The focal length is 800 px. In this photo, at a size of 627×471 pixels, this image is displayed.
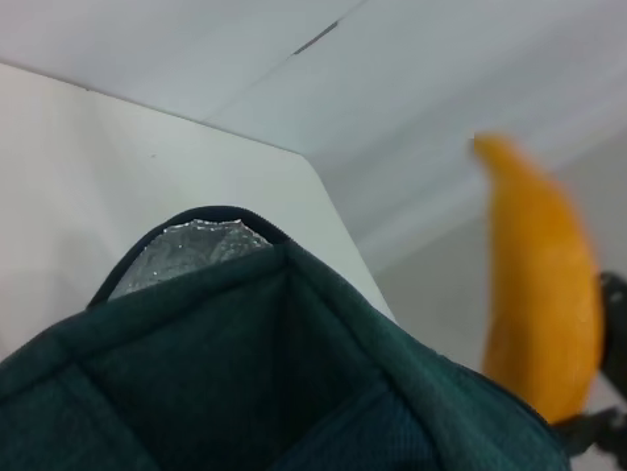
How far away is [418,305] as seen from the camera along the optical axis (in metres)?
1.592

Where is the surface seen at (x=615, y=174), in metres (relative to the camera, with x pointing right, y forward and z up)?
(0.539, 1.457, 0.108)

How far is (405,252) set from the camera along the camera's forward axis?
1.559m

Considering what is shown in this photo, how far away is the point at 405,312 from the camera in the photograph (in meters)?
1.603

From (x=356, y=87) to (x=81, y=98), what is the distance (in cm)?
28.2

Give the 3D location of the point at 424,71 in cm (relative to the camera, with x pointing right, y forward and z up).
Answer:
(10.6, 77.5, 15.7)

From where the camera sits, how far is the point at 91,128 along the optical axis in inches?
20.81

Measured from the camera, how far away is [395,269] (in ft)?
5.254

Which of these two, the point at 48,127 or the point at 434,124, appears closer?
the point at 48,127

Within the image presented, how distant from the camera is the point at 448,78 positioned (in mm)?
819

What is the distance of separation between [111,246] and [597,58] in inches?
27.95

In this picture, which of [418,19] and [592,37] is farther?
[592,37]

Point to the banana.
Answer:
(540, 298)

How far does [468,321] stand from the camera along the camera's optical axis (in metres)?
1.556

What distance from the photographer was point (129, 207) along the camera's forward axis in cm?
51.6

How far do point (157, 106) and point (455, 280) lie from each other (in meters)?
1.049

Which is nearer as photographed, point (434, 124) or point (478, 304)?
point (434, 124)

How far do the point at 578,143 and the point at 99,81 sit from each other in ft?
3.360
